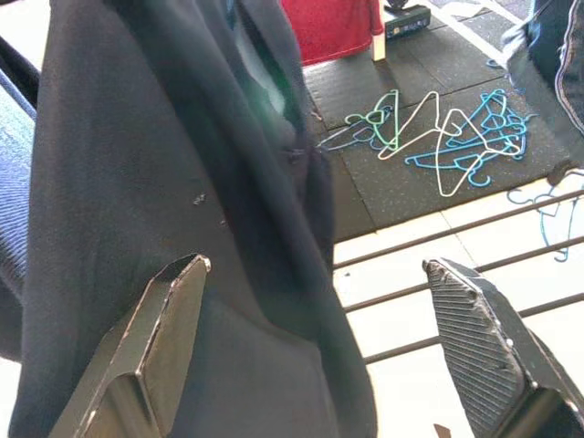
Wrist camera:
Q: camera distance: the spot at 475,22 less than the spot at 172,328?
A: no
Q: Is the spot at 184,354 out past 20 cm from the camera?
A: no
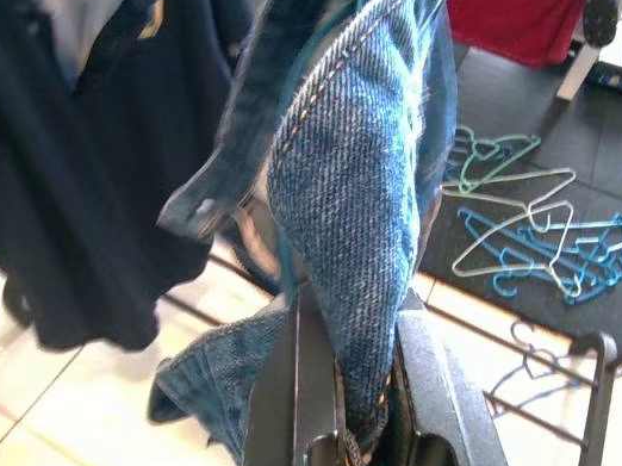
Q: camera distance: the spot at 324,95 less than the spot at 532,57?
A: yes
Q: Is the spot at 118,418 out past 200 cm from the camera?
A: no
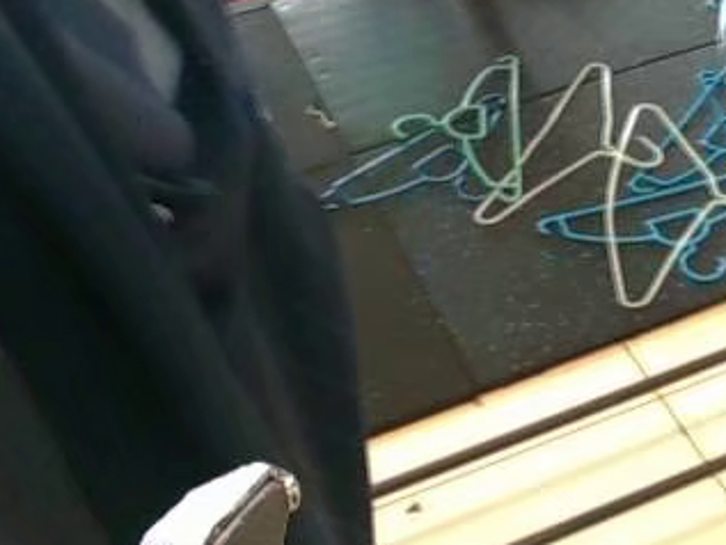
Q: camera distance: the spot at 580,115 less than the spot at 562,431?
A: no
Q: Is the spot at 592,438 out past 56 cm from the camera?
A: yes
